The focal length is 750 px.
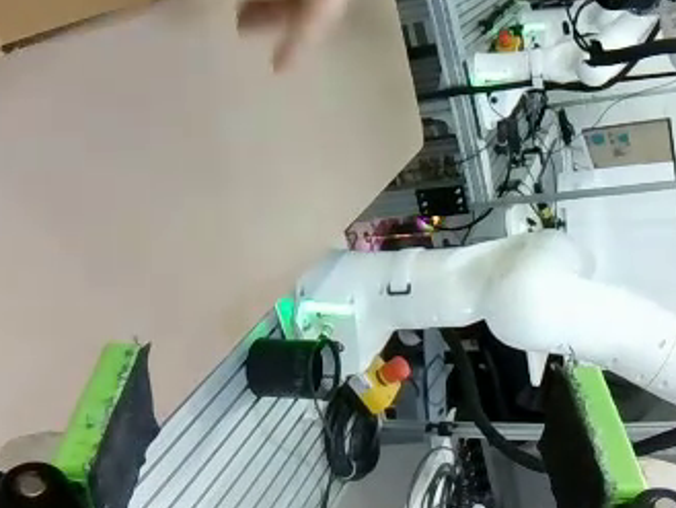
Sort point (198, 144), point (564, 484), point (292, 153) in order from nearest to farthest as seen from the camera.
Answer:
point (564, 484)
point (198, 144)
point (292, 153)

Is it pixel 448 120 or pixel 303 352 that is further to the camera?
pixel 448 120

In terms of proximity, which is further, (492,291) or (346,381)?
(346,381)

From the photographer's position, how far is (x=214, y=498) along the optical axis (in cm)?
89.0

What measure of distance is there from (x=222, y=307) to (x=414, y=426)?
72.8 cm

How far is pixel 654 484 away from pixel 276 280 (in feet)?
2.23

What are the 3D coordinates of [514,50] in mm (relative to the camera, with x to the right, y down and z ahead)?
(543, -613, 2169)

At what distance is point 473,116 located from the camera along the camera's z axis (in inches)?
76.42

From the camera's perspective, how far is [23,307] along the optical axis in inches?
18.86

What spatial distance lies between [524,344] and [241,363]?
36.4cm

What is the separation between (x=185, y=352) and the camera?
635 millimetres

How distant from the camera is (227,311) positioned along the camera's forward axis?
0.69m

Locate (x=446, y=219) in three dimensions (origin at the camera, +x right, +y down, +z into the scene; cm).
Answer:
(31.8, -9.9, 215.7)

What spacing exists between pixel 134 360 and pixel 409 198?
2.05 metres

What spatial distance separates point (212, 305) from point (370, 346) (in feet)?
1.46

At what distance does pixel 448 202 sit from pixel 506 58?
437 mm

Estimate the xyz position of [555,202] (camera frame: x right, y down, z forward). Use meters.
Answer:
(0.651, -0.146, 2.157)

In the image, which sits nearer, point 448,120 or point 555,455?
point 555,455

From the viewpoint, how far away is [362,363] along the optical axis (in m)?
1.09

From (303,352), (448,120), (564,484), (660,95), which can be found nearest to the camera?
(564,484)

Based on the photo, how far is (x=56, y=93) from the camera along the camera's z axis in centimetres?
51.1

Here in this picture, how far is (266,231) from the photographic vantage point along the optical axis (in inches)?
29.90

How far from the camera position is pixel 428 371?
2.35 meters
